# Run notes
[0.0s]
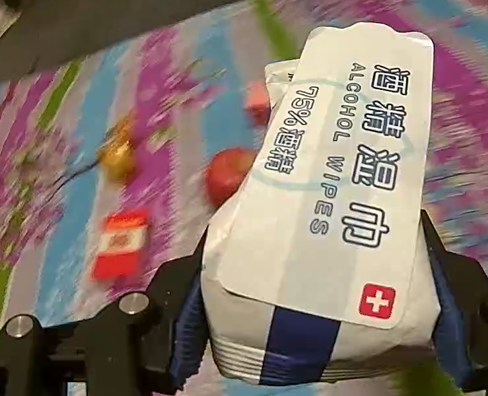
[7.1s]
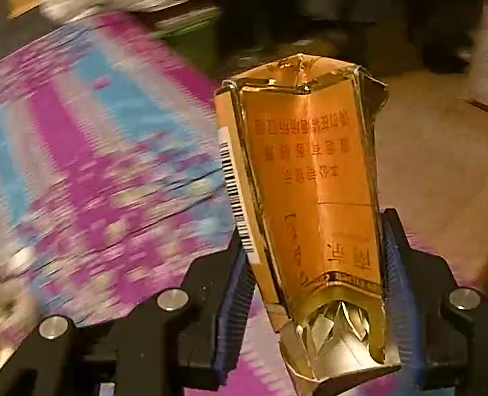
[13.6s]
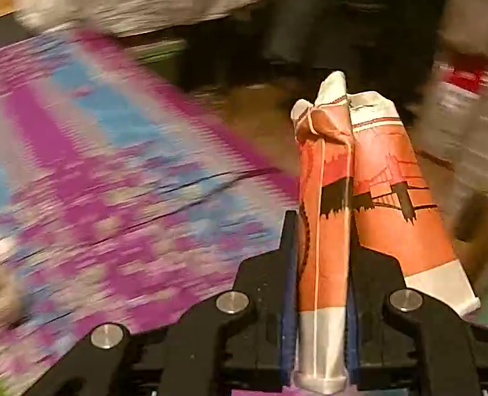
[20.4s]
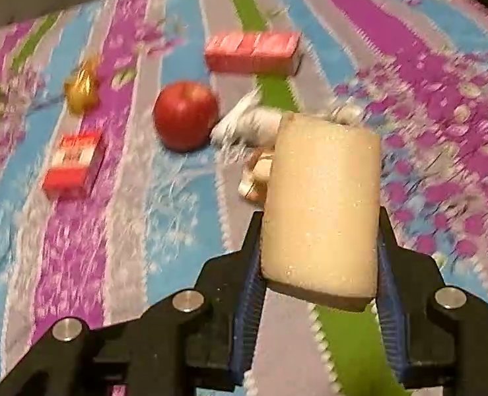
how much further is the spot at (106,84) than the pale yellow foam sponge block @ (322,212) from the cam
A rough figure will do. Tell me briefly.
Around 48 cm, I think.

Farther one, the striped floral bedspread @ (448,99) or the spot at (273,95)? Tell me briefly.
Probably the spot at (273,95).

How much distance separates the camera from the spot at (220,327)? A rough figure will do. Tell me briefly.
That's 8 cm.

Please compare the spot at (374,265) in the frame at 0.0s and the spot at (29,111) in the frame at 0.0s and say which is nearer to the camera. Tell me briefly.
The spot at (374,265) in the frame at 0.0s is nearer.

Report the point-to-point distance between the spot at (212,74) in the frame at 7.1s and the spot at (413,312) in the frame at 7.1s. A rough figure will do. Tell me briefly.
Close to 143 cm.

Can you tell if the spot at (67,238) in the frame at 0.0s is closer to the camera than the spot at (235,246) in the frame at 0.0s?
No

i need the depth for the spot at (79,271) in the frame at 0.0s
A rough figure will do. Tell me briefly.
It's about 44 cm away.

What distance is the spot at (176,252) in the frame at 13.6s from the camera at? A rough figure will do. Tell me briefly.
It's roughly 41 cm from the lens.

